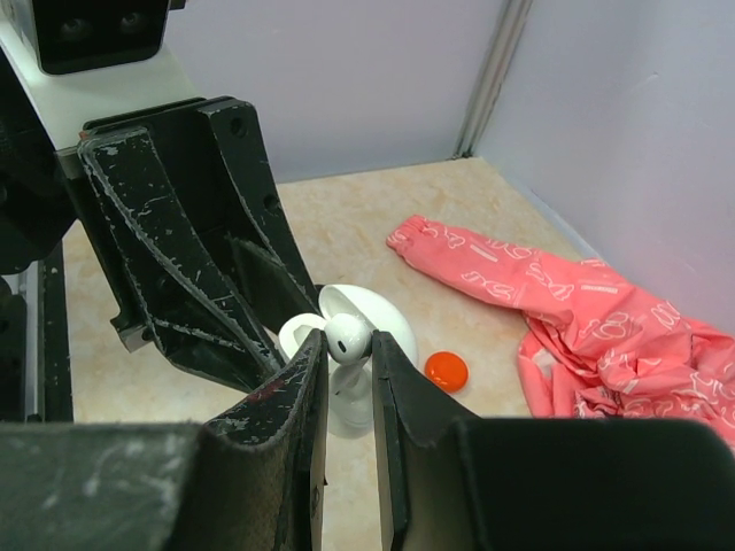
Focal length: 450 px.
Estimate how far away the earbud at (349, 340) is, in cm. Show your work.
Physical span ≈ 1.6 cm
Opposite edges: (343, 313), (354, 361)
Span in pixels = √((354 - 343)² + (361 - 313)²) = 49 px
Depth = focal length · physical span / span in pixels = 450 · 1.6 / 49 = 14.7 cm
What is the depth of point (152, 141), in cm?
15.4
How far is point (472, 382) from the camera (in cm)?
51.5
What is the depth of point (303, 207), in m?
0.682
